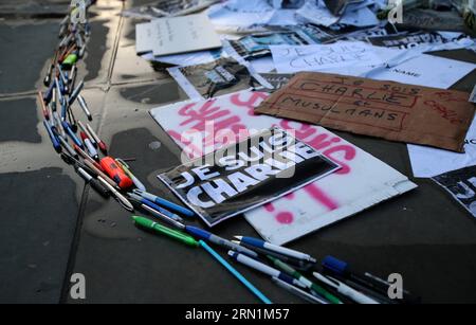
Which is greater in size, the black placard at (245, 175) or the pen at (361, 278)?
The black placard
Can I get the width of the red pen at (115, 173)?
About 2.3 cm
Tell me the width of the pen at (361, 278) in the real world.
About 1.3 cm
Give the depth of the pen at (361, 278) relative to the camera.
About 93.3 cm
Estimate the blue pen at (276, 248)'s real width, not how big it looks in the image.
About 1.0 cm
